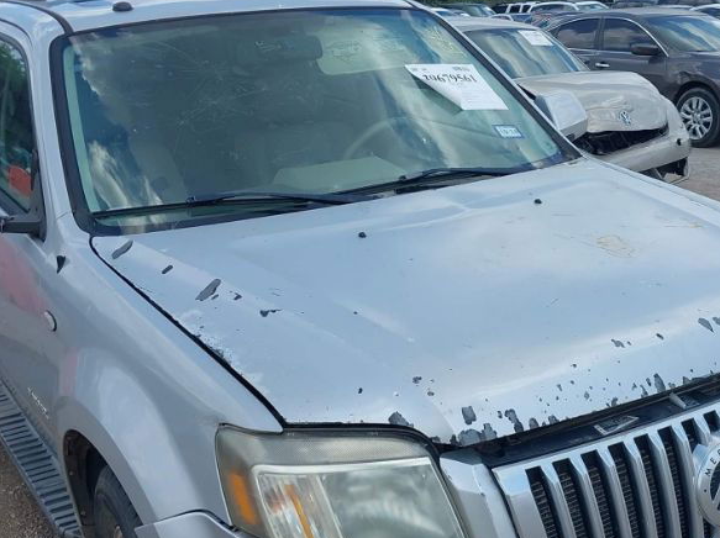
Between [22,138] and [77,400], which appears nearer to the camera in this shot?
[77,400]

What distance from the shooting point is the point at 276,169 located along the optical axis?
309 cm

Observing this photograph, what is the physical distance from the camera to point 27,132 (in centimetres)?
319

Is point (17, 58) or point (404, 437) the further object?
point (17, 58)

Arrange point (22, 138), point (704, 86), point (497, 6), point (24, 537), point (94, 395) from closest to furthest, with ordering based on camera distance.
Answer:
point (94, 395)
point (22, 138)
point (24, 537)
point (704, 86)
point (497, 6)

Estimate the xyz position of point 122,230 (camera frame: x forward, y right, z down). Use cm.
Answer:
(279, -63, -10)

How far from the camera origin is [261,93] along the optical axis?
129 inches

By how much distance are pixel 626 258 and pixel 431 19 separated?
175 centimetres

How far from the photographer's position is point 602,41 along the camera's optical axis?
43.0 feet

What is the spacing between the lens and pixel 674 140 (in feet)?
25.1

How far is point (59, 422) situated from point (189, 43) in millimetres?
1300

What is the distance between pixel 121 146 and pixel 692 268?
165cm

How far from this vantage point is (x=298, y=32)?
11.4 feet

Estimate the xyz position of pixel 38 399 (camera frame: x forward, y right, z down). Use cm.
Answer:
(309, -95, 39)

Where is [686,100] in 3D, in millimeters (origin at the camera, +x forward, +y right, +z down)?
(12047, 3954, -2049)

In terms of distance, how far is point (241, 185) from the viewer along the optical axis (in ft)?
9.85

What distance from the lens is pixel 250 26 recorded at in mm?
3423

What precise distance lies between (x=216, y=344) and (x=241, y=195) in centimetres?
86

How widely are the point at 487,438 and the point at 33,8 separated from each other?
8.30 feet

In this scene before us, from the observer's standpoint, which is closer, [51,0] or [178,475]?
[178,475]

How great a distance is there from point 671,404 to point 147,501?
1125mm

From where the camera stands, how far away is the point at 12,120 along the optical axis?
3.39 metres

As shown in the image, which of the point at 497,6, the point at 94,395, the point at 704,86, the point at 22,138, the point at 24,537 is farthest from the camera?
the point at 497,6
